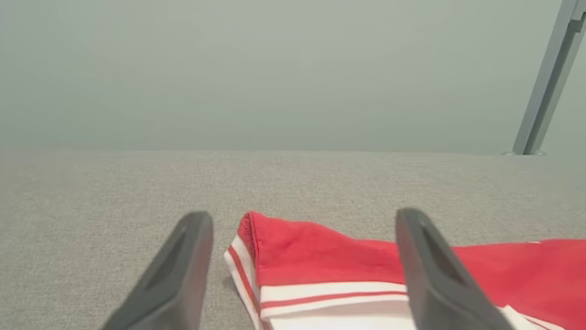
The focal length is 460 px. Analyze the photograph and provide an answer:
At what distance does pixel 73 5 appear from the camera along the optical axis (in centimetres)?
68.7

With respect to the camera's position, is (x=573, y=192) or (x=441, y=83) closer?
(x=573, y=192)

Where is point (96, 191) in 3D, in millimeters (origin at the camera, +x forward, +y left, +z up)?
(376, 157, -22)

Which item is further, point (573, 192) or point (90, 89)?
point (90, 89)

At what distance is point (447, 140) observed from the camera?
865 mm

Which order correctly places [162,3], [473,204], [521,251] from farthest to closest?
[162,3] > [473,204] > [521,251]

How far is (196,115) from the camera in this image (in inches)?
30.72

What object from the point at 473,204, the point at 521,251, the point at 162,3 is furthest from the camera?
the point at 162,3

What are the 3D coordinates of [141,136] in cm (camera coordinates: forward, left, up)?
(78.3, 25.1, 4.8)

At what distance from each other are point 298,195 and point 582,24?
2.340ft

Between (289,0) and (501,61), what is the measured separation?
1.285ft

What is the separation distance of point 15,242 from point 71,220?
0.128 ft

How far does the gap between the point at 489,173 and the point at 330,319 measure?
0.978 feet

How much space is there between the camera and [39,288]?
0.267 meters

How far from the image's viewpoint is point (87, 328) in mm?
243

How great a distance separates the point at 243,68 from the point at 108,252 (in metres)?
0.505

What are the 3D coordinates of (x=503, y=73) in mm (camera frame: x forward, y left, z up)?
(823, -379, 166)

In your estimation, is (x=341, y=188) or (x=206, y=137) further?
(x=206, y=137)

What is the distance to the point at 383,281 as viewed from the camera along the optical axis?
9.96 inches

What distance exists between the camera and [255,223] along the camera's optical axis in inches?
10.46

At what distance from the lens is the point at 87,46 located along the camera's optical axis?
2.337 feet

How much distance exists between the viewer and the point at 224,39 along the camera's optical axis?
0.735 metres

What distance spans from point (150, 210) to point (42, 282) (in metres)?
0.095
